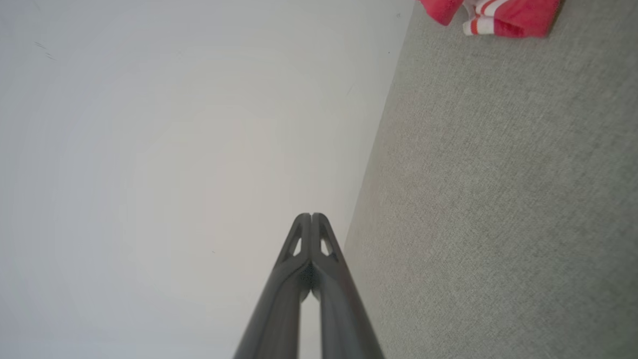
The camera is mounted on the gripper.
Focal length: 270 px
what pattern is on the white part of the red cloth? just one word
stripes
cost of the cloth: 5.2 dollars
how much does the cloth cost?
the cloth costs 5.2 dollars.
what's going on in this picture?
a grey gripper with its tips together is in front of a plain white wall and a grey carpeted surface, with a bit of red and white fabric near the top right.
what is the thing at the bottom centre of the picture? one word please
gripper
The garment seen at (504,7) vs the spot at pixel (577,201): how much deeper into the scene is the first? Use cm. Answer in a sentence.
The depth of the garment seen at (504,7) exceeds that of the spot at pixel (577,201) by 2.4 centimeters.
